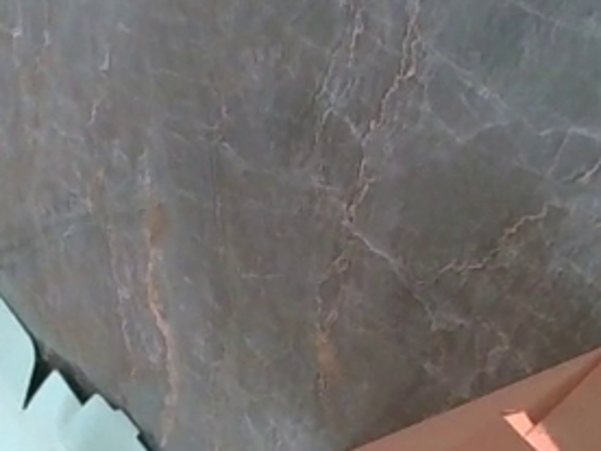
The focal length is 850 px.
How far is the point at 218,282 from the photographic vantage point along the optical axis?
34.6 cm

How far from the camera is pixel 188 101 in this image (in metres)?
0.308

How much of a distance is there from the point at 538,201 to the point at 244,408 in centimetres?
19.9

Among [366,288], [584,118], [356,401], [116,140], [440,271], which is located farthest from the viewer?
[116,140]

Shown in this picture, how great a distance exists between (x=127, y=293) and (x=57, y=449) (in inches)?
6.28

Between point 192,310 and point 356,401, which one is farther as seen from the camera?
point 192,310

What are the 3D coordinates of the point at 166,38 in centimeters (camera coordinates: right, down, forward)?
(-4.7, -6.5, 30.2)

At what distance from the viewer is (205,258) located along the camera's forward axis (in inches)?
13.55

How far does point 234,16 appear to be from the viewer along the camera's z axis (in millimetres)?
272

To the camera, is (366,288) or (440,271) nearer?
(440,271)

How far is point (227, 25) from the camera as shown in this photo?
27.6 centimetres

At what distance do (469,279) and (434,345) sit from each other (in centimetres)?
3.2

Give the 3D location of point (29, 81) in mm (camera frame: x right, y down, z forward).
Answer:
(-124, -65, 391)

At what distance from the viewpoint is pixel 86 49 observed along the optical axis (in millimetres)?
344

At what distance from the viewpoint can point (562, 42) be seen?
0.197m

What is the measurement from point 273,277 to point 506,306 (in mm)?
102

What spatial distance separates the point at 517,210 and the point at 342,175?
0.062 m

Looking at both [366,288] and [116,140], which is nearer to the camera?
[366,288]

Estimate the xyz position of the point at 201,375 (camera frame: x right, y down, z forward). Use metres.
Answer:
(-0.046, 0.070, 0.392)

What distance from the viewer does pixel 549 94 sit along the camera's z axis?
0.671 feet

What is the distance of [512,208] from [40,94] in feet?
0.805

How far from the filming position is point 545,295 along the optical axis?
22.9cm

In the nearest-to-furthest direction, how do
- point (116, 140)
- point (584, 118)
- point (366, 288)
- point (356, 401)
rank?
point (584, 118) → point (366, 288) → point (356, 401) → point (116, 140)
